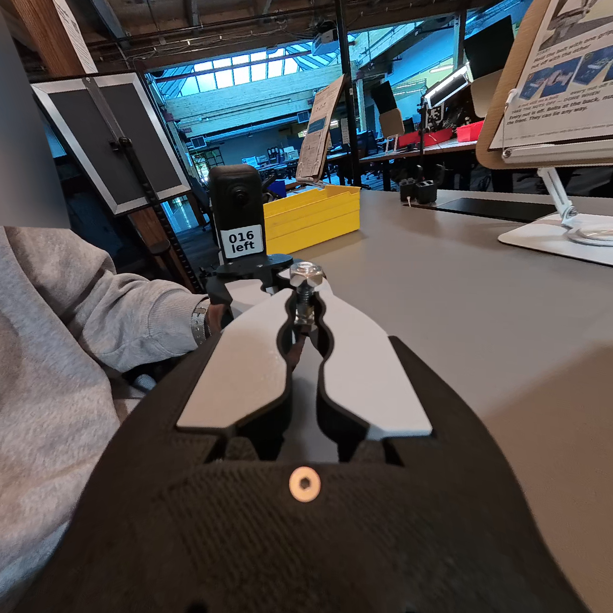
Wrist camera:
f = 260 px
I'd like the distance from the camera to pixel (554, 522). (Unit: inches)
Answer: Pixel (554, 522) sits about 5.7 in away.
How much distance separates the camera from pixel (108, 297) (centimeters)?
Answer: Looks like 30.7 cm.
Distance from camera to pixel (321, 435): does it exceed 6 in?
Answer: yes
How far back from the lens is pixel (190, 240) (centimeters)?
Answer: Somewhere near 462.2 cm.
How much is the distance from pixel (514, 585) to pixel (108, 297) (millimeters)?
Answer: About 383 mm apart.
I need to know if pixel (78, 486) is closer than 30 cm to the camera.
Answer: yes
